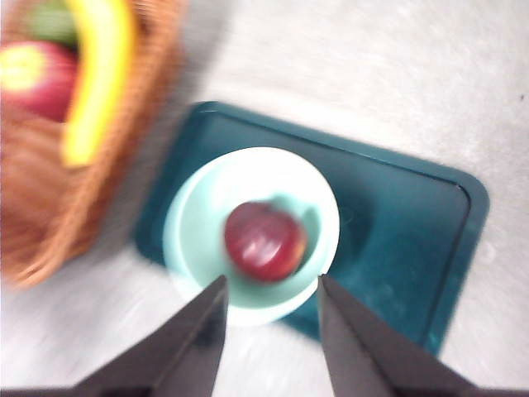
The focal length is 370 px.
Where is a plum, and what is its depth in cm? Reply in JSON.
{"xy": [264, 240], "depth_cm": 25.1}
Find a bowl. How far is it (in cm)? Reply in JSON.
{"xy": [190, 223], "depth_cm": 28.3}
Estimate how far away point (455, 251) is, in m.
0.271
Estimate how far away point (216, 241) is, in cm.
29.9
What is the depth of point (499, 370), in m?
0.250
